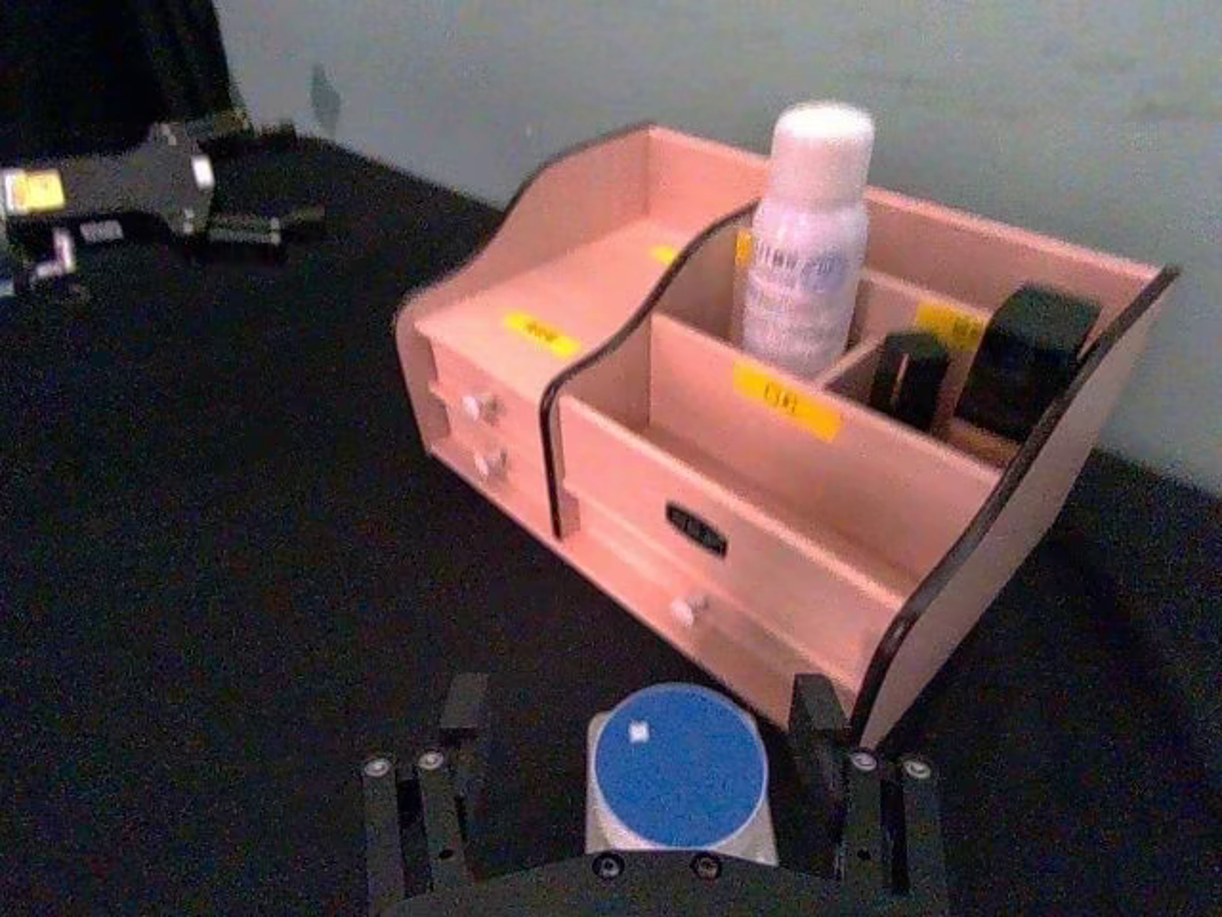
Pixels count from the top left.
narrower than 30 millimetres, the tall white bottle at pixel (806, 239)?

Nope

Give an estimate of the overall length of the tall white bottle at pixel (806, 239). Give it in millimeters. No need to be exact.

Best guess, 100 millimetres.

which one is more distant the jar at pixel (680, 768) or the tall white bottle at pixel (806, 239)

The tall white bottle, by depth.

